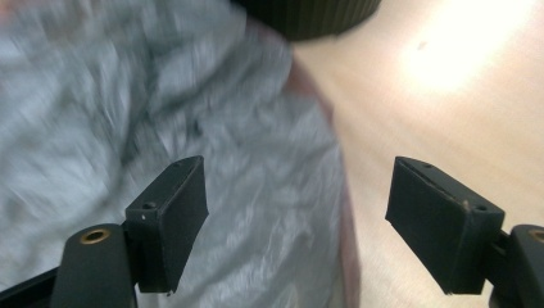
Between the surface at [148, 155] and the surface at [153, 289], what's closest to the camera? Return JSON.
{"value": "surface at [153, 289]"}
the depth at the surface at [54, 159], in m? A rough figure will do. Return JSON.
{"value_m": 0.15}
Say how much deeper the surface at [389, 13] sits than the surface at [504, 107]. Measure in m. A rough figure will do. Return JSON.
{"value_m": 0.04}
Find the distance between the surface at [272, 135] and the camera. Measure in m. A rough figure will do. Return JSON.
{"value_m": 0.16}
What's the range from the camera to the surface at [485, 76], in m? A rough figure will do. Return JSON.
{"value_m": 0.19}
How far is it from the surface at [504, 107] over to the surface at [485, 76], in m? A rough figure will do. Return JSON.
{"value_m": 0.03}
